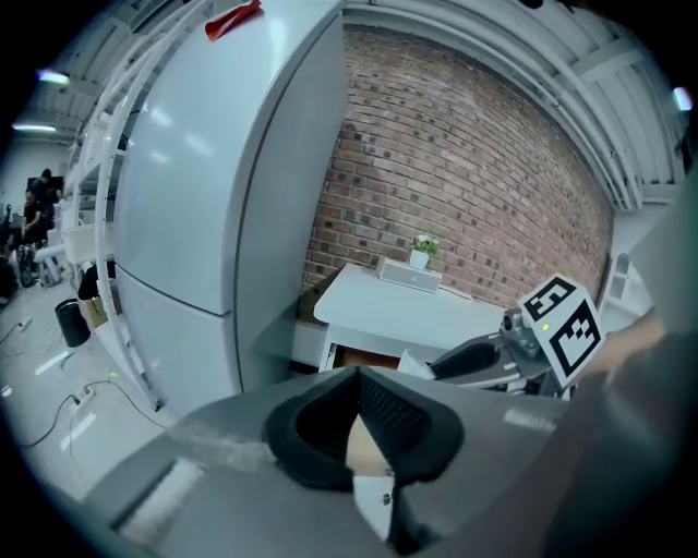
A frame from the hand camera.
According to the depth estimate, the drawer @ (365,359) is 44.7 cm from the camera.
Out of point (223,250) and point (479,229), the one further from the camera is point (479,229).
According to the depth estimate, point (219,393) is 28.5 cm from the camera.
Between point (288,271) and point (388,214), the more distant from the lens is point (388,214).
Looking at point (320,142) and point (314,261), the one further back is point (314,261).
